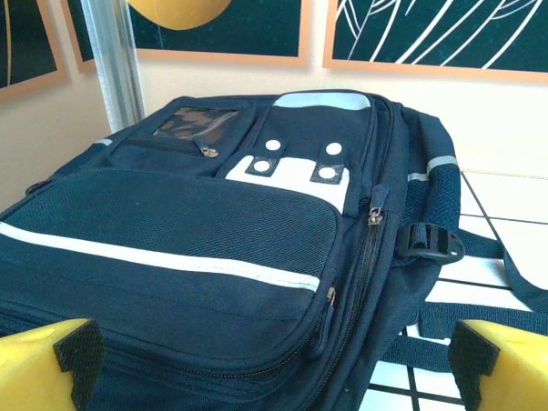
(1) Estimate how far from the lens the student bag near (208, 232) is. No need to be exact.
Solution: 23cm.
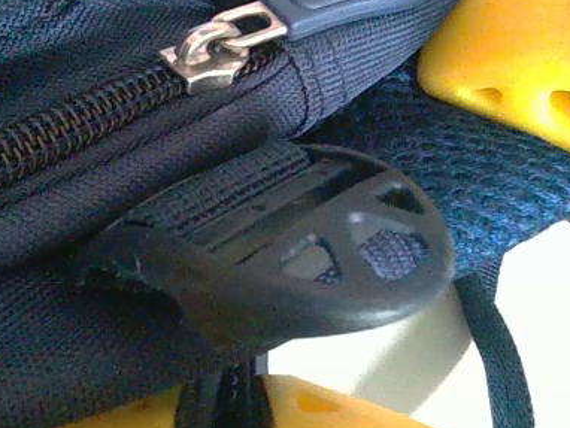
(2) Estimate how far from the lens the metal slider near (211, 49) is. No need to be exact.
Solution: 8cm.
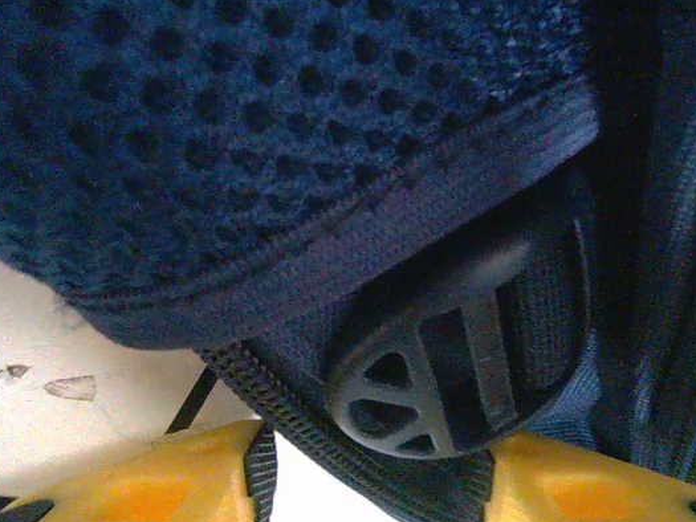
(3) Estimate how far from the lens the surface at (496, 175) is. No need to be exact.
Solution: 6cm.
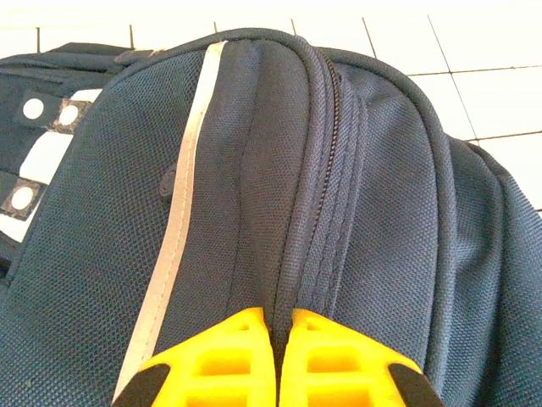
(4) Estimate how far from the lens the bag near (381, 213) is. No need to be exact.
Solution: 11cm.
